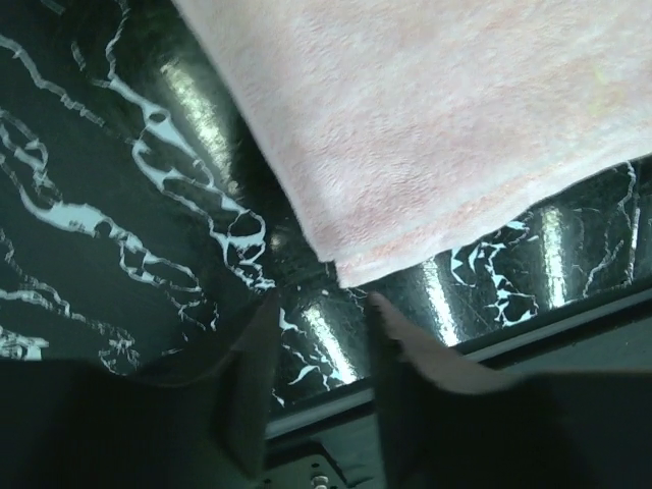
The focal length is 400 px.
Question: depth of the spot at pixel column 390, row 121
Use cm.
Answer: around 15.8 centimeters

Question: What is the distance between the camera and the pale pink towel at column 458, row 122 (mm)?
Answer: around 161 millimeters

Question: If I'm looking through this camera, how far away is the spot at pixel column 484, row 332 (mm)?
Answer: around 260 millimeters

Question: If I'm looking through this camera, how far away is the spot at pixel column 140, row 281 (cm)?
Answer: around 20.5 centimeters

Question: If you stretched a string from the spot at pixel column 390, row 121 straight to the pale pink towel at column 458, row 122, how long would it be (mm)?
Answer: around 29 millimeters

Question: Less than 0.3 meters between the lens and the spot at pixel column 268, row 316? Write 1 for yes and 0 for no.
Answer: 1

